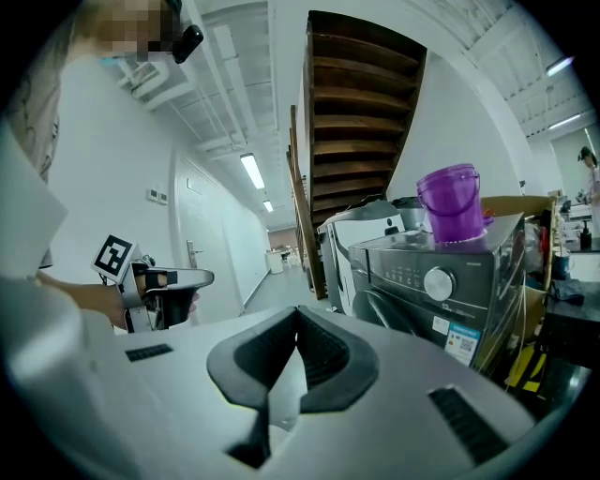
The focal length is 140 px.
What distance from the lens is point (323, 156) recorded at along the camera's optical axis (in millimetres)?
1380

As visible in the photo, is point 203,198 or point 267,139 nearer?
point 203,198

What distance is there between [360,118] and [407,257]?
1557 millimetres

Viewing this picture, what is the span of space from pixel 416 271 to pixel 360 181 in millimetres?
1869

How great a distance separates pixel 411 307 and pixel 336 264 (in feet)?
2.71

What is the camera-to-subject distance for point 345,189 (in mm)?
1793

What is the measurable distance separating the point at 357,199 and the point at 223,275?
223.6 cm

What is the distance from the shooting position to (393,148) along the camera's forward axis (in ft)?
4.56

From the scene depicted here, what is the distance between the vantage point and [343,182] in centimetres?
178.9

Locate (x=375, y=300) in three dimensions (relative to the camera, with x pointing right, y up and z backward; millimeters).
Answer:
(242, -195, -400)

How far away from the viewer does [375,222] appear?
0.84m

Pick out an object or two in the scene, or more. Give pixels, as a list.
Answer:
- dial (439, 282)

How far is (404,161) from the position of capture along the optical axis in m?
1.38

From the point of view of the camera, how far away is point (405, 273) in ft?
1.00

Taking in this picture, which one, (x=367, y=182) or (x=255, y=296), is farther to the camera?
(x=255, y=296)

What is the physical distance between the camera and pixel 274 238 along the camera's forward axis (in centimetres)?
436.6

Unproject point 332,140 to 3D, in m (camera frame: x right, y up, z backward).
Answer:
(0.353, 1.068, -1.323)
